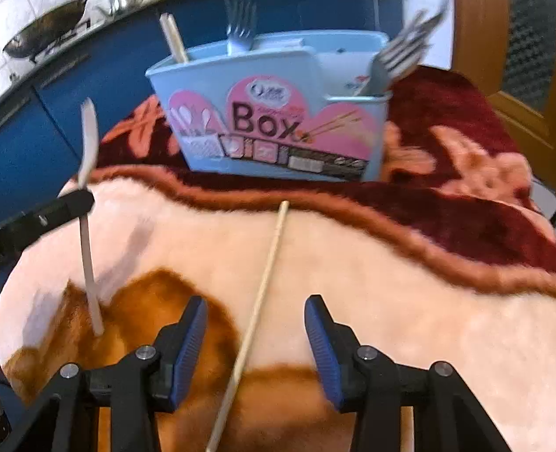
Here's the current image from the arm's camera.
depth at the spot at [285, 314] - 0.155 meters.
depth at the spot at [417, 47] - 0.107 meters.
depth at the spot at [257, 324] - 0.153 meters.
